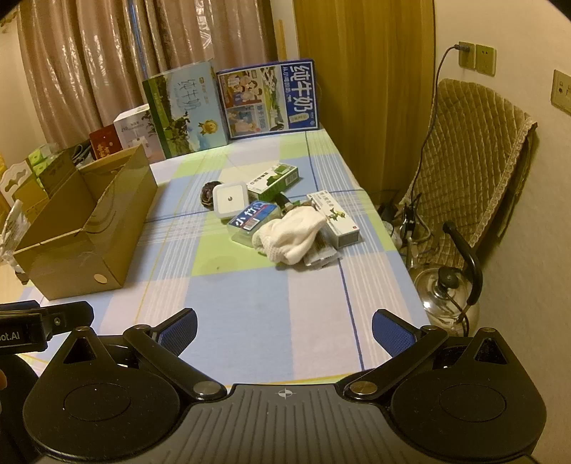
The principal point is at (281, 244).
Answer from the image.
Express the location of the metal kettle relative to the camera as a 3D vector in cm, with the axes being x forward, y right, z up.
[44.9, 31.5, -9.6]
